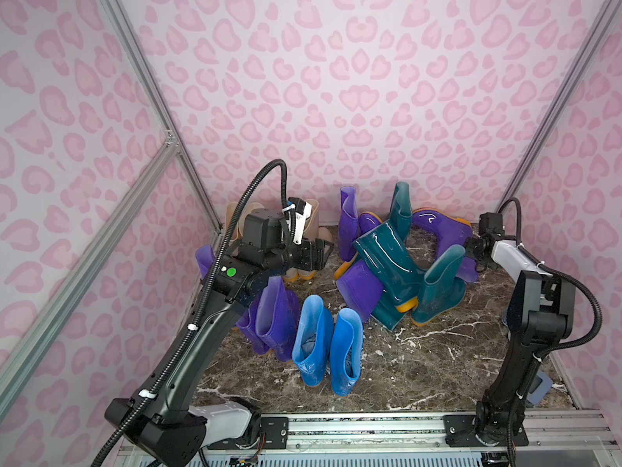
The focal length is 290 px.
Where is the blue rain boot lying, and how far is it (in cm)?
(348, 333), 66.6 cm
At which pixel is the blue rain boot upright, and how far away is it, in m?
(310, 352), 0.616 m
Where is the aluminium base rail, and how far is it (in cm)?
(590, 430), 76.6 cm
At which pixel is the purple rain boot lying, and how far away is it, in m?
(352, 226), 0.907 m
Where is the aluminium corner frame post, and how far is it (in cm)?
(46, 326), 52.4 cm
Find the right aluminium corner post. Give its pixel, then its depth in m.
(591, 41), 0.747 m
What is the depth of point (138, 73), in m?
0.79
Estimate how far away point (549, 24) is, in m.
0.75
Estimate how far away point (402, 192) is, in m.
0.99
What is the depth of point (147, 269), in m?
0.86
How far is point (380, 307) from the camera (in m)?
0.96
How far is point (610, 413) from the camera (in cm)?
75.3
